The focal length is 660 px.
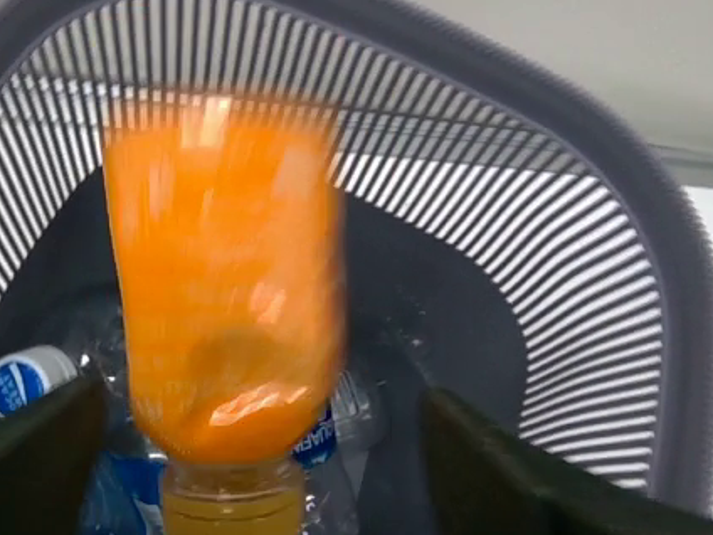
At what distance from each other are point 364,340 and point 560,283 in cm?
13.2

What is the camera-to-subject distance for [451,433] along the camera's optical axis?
0.118 meters

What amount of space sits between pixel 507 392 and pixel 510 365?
0.013m

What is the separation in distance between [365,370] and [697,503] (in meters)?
0.202

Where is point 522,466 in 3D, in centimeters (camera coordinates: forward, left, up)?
(9.4, -2.3, -2.8)

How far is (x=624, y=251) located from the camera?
24.6 cm

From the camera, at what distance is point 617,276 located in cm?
25.1

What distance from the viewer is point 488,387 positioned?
31.3 centimetres

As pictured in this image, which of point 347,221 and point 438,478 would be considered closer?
point 438,478

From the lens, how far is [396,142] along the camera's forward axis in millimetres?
278

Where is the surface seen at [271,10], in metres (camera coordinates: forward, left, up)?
(0.232, 0.030, 0.087)

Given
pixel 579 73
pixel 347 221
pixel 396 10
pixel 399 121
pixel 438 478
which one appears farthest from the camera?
pixel 579 73

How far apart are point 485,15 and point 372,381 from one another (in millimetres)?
286

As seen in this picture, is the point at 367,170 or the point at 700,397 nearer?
the point at 700,397

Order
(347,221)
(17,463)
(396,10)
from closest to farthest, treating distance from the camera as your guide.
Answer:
(17,463), (396,10), (347,221)

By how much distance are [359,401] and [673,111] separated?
428 mm

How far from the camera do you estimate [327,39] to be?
242 mm

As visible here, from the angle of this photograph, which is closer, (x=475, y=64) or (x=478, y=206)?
(x=475, y=64)

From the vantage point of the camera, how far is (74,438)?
0.406 ft

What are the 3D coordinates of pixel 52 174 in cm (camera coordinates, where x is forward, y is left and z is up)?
(23.7, 11.2, 3.5)

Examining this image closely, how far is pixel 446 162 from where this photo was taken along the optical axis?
27.7 centimetres

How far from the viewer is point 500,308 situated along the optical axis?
30.4 cm

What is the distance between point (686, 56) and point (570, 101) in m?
0.386
